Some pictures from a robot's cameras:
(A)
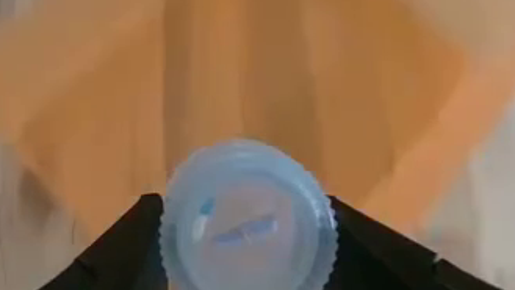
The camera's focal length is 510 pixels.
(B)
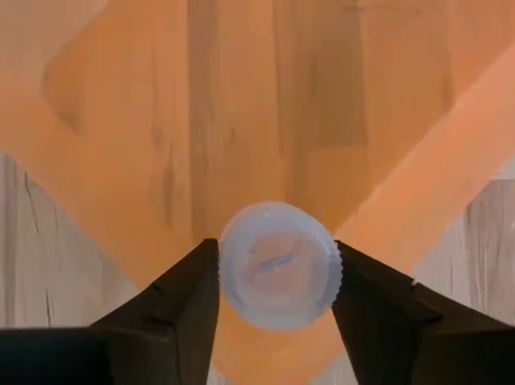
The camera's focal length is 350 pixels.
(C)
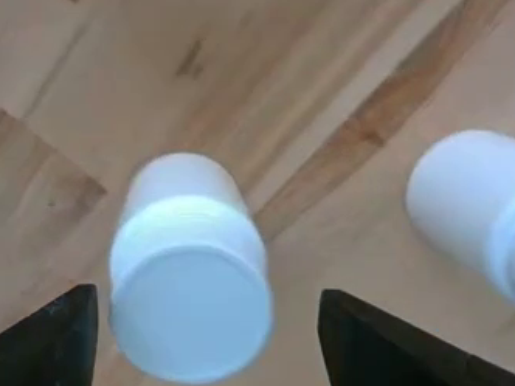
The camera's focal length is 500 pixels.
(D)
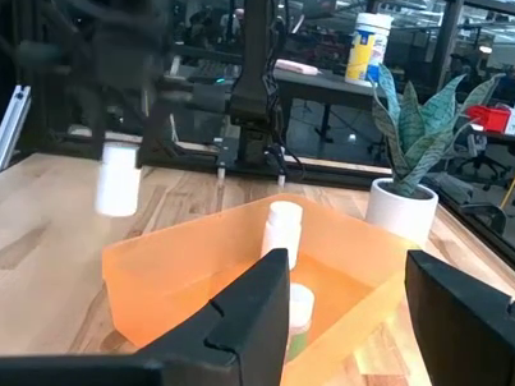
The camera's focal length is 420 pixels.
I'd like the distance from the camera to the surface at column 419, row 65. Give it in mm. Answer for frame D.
3280 mm
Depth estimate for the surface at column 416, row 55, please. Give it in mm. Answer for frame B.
176 mm
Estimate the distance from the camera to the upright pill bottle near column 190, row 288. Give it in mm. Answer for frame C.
95 mm
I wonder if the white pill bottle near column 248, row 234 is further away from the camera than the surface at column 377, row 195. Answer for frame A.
no
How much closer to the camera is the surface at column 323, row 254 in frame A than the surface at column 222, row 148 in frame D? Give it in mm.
702 mm
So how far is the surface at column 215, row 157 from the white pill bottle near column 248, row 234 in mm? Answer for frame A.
15 mm
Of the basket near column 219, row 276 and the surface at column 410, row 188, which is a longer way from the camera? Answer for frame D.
the surface at column 410, row 188
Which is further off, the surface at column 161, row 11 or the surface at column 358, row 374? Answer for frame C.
the surface at column 161, row 11
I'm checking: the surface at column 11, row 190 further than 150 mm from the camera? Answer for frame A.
yes
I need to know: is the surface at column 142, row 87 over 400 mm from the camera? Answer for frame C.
no
